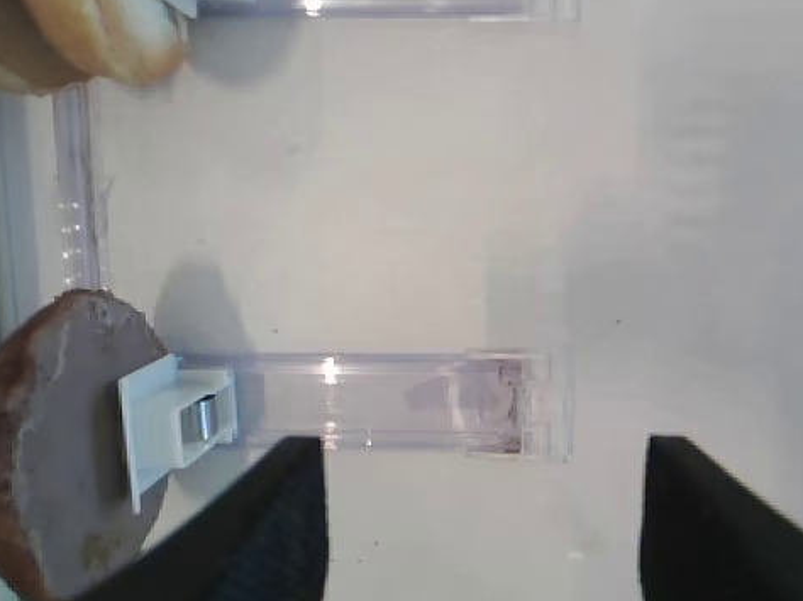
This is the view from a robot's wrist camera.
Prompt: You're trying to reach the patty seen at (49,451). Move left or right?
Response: Left.

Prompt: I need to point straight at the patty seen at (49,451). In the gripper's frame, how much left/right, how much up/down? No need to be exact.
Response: Left 11 cm, down 4 cm.

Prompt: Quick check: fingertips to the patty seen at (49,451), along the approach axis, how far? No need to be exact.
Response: 9 cm.

